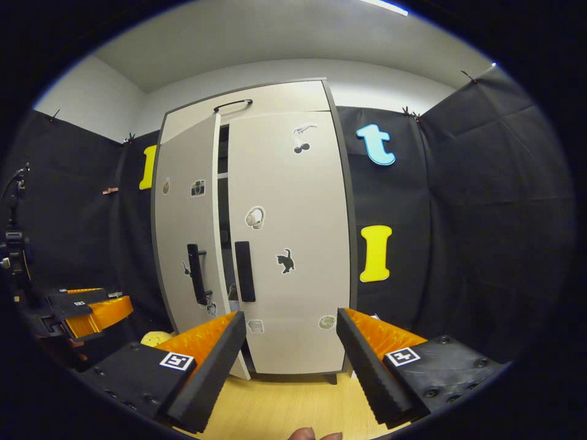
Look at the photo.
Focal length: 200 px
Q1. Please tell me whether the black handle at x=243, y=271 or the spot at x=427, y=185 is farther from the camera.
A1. Farther: the spot at x=427, y=185

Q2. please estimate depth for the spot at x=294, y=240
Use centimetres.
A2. Looks like 40 centimetres.

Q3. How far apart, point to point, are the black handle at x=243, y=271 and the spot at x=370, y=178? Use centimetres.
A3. Looks like 81 centimetres.

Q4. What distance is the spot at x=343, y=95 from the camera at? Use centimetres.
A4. Approximately 97 centimetres.

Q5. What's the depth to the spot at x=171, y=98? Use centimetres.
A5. Estimated at 98 centimetres.

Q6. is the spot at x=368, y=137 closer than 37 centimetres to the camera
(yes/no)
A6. no

